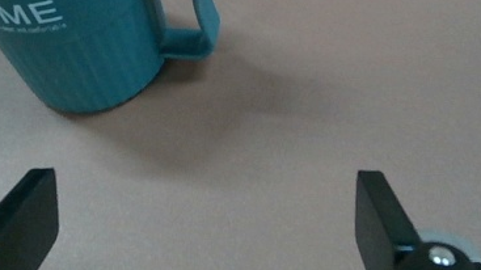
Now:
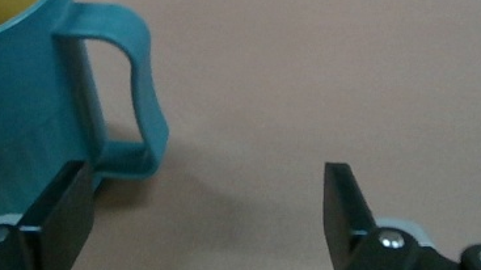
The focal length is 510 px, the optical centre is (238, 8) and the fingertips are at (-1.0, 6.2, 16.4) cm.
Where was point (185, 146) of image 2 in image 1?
[233, 32]
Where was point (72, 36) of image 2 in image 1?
out of view
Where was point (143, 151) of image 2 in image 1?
[199, 37]
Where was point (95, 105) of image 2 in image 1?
out of view
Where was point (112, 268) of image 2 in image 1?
[178, 126]
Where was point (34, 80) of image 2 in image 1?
out of view
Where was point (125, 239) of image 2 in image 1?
[187, 105]
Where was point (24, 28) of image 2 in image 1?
out of view
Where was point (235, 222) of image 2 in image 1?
[277, 92]
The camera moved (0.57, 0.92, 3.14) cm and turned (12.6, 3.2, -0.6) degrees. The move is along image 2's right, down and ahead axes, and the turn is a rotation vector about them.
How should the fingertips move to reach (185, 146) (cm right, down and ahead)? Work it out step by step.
Same point in image 1: (233, 32)
Lens distortion: small
With the camera's turn undone = (233, 32) rotated by (-12.6, -3.2, 0.6) degrees = (203, 147)
Parallax in x = 203 - 185 = 18 px
Pixels from centre = 203 - 238 = -35 px
Depth = (focal length * move right - pixels from centre * move ahead) / parallax = (510 * 0.57 - (-35) * 3.14) / 18 = (290.7 - (-109.9)) / 18 = 400.6 / 18 = 22.3 cm
Right of the camera = (x - centre x) * depth / focal length = (185 - 238) * 22.3 / 510 = -2.3 cm
Down from the camera = (y - centre y) * depth / focal length = (146 - 8) * 22.3 / 510 = 6.0 cm
From the fingertips = (right, down, depth) - fingertips = (-2.3, 6.0, 22.3) - (-1.0, 6.2, 16.4) = (-1.3, -0.2, 5.9) cm
Between the fingers? no
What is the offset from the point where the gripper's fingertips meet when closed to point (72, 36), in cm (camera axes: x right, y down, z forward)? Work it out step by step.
Same point in image 1: out of view, so can't triangulate
Depth by eye ~ 16.3 cm
Right of the camera = (x - centre x) * depth / focal length = (72 - 238) * 16.3 / 510 = -5.3 cm
Down from the camera = (y - centre y) * depth / focal length = (36 - 8) * 16.3 / 510 = 0.9 cm
From the fingertips = (right, down, depth) - fingertips = (-5.3, 0.9, 16.3) - (-1.0, 6.2, 16.4) = (-4.3, -5.3, -0.1) cm
Between the fingers? no
